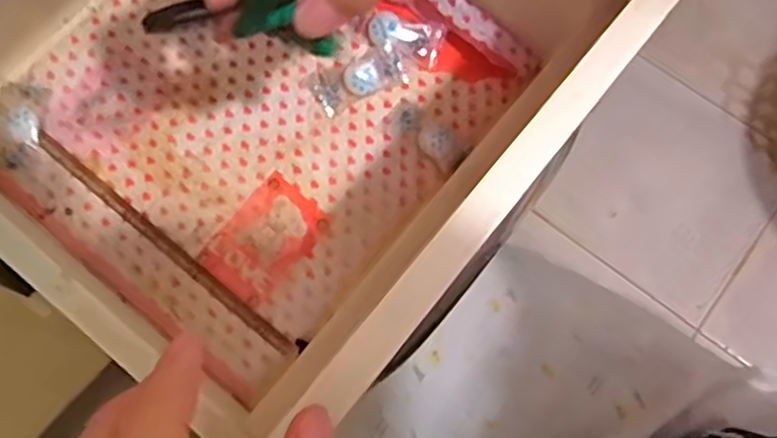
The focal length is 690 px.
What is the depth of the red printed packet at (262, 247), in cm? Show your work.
Endpoints: (311, 198), (228, 289)
Actual size: about 6.3 cm
Size in pixels = sqrt((311 - 228)^2 + (289 - 198)^2) = 123 px
Depth = focal length * actual size / size in pixels = 690 * 6.3 / 123 = 35.3 cm
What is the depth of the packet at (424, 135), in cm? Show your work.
Endpoints: (391, 109), (462, 161)
Actual size: about 4.7 cm
Size in pixels = sqrt((462 - 391)^2 + (161 - 109)^2) = 88 px
Depth = focal length * actual size / size in pixels = 690 * 4.7 / 88 = 36.9 cm
